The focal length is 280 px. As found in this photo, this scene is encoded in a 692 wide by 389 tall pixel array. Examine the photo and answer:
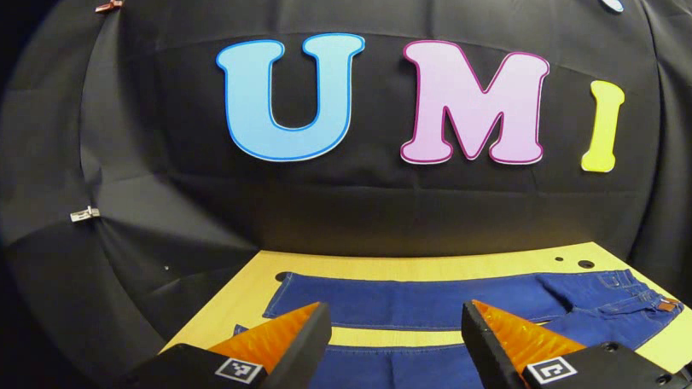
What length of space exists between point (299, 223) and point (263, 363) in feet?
2.091

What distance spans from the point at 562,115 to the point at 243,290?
3.181 ft

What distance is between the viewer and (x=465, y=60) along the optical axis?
49.2 centimetres

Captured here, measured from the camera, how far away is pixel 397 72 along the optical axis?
20.68 inches

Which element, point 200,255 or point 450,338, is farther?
point 200,255

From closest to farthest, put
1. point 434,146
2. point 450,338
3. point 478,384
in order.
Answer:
point 478,384 < point 450,338 < point 434,146

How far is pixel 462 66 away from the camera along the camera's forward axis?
0.498 meters

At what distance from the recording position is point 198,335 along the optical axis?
1.427 ft

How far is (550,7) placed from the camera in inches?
14.76

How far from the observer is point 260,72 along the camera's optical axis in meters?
0.544

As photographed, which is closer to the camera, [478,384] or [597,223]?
[478,384]

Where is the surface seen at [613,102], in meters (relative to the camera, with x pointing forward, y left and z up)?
(0.462, -0.767, 0.306)

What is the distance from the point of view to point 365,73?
0.534 m

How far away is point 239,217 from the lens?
28.66 inches

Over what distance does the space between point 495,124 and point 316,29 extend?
48.5 centimetres

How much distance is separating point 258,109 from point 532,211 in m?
0.777

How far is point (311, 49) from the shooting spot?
20.40 inches

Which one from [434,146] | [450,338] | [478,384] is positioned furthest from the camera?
[434,146]

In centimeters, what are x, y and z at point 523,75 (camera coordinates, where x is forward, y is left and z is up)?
(48.2, -40.4, 32.0)

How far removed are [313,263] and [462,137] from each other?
557mm

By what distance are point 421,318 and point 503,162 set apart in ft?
1.490

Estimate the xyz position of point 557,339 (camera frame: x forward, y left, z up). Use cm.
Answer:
(7.3, -8.3, -7.2)
